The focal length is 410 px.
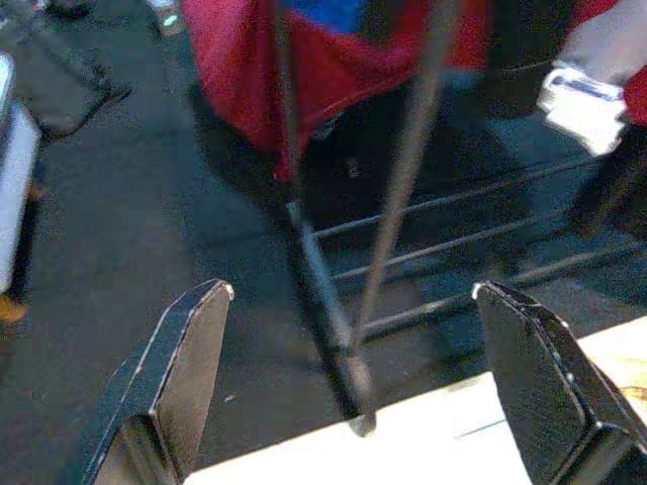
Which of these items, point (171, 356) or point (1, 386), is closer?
point (171, 356)

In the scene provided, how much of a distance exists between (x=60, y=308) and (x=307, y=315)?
0.514m

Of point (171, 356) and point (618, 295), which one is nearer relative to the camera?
point (171, 356)

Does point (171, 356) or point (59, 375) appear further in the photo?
point (59, 375)

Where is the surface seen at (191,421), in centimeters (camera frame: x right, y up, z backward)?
(-2.6, -3.5, -8.0)

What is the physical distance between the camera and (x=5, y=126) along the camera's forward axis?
0.775 m

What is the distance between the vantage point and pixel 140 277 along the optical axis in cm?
88.4

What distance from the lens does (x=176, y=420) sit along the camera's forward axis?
0.240ft

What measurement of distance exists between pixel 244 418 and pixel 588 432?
0.733 meters

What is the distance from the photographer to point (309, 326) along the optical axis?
0.819 m

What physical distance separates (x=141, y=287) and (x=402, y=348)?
558 mm

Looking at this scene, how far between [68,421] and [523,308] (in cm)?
85.3

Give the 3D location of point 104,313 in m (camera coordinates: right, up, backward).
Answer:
(-0.454, -0.148, -0.837)

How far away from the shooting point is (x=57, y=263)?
0.908m

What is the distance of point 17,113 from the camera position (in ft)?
2.708

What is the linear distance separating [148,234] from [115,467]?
0.968m

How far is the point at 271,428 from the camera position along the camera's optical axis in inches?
27.87

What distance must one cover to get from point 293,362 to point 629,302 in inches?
28.27

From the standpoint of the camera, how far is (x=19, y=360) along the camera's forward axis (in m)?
0.782

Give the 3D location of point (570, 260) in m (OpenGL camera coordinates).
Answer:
(0.540, -0.041, -0.902)

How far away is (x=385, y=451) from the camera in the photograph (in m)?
0.697
